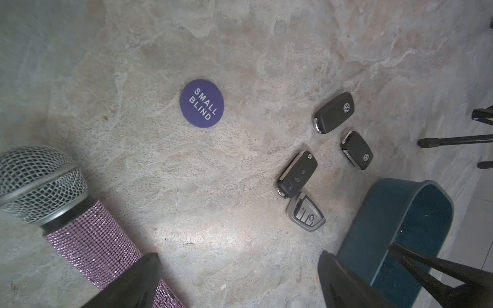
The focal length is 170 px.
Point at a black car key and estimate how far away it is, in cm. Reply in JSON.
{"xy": [338, 109], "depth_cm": 23.7}
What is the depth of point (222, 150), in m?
0.204
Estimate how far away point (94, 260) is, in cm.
14.0
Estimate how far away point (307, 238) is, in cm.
27.9
